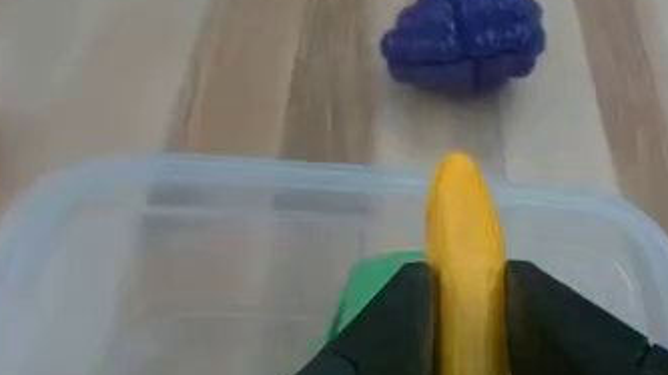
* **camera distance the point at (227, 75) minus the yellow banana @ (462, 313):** 180 mm.
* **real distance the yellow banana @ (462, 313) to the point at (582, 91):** 210 mm.
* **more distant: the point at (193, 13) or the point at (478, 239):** The point at (193, 13).
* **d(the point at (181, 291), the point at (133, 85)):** 98 mm.
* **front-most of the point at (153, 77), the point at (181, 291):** The point at (181, 291).
